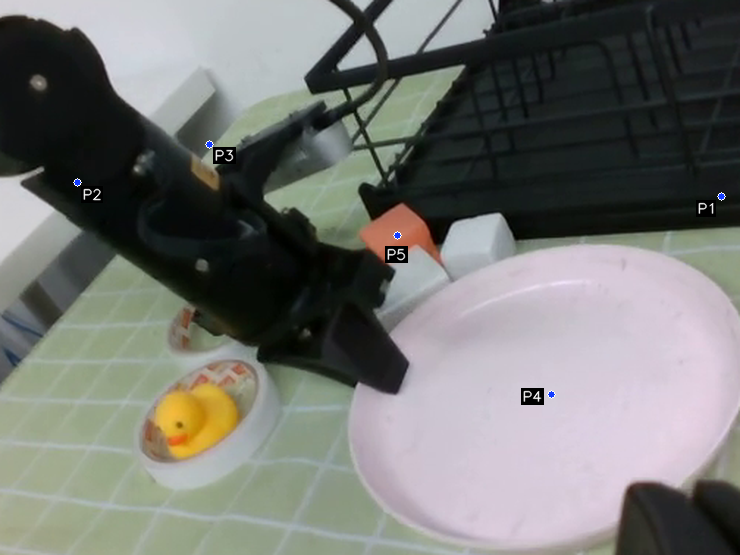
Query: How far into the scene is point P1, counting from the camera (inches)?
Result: About 18.6 inches.
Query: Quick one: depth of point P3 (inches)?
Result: About 42.2 inches.
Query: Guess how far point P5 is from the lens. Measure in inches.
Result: About 21.2 inches.
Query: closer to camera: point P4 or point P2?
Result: Point P2.
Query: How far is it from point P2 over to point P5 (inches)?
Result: About 8.6 inches.
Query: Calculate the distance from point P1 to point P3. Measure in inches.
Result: About 28.2 inches.
